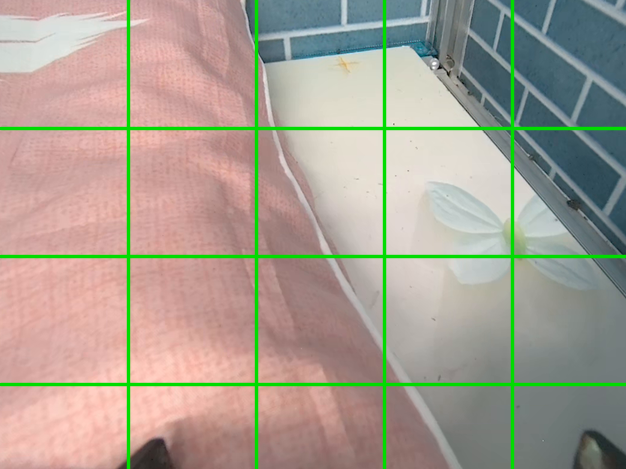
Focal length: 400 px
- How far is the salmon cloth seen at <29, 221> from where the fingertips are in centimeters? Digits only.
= 12.7
